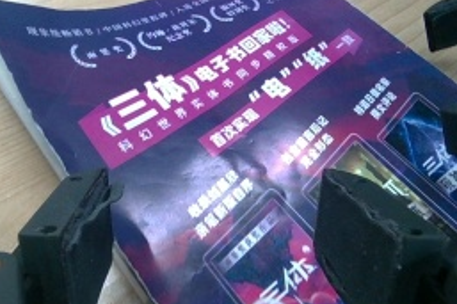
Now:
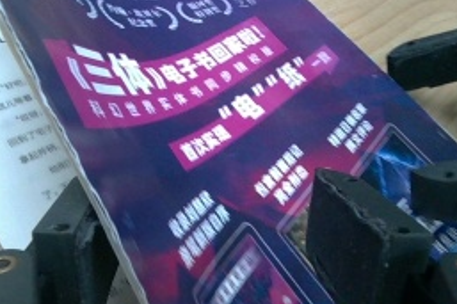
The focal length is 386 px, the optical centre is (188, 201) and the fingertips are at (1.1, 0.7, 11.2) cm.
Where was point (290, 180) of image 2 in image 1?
[316, 146]
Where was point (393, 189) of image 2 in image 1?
[420, 149]
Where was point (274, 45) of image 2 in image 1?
[300, 33]
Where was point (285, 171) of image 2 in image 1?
[311, 140]
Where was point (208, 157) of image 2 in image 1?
[236, 139]
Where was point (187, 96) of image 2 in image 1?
[219, 90]
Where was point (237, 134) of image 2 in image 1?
[265, 113]
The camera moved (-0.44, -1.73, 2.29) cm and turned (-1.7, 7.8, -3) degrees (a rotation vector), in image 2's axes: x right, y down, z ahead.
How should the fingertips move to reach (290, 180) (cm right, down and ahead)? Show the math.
Same point in image 1: (316, 146)
Lens distortion: small
Without the rotation = (316, 146) rotated by (1.7, -7.8, 3) degrees = (263, 142)
Disparity in y = 142 - 180 = -38 px
Pixels from centre = 142 - 201 = -59 px
Depth = (focal length * move down - pixels from centre * move ahead) / disparity = (386 * (-1.73) - (-59) * 2.29) / (-38) = (-667.78 - (-135.11)) / (-38) = -532.67 / (-38) = 14.0 cm
Right of the camera = (x - centre x) * depth / focal length = (290 - 188) * 14.0 / 386 = 3.7 cm
Down from the camera = (y - centre y) * depth / focal length = (180 - 201) * 14.0 / 386 = -0.8 cm
Offset = (right, down, depth) - fingertips = (3.7, -0.8, 14.0) - (1.1, 0.7, 11.2) = (2.6, -1.5, 2.8) cm
Between the fingers? no
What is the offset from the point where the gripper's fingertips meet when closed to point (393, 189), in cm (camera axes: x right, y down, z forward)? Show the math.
Same point in image 1: (420, 149)
Lens distortion: small
Without the rotation = (420, 149) rotated by (1.7, -7.8, 3) degrees = (357, 151)
Disparity in y = 151 - 189 = -38 px
Pixels from centre = 151 - 201 = -50 px
Depth = (focal length * move down - pixels from centre * move ahead) / disparity = (386 * (-1.73) - (-50) * 2.29) / (-38) = (-667.78 - (-114.5)) / (-38) = -553.28 / (-38) = 14.6 cm
Right of the camera = (x - centre x) * depth / focal length = (393 - 188) * 14.6 / 386 = 7.8 cm
Down from the camera = (y - centre y) * depth / focal length = (189 - 201) * 14.6 / 386 = -0.5 cm
Offset = (right, down, depth) - fingertips = (7.8, -0.5, 14.6) - (1.1, 0.7, 11.2) = (6.7, -1.2, 3.4) cm
Between the fingers? no
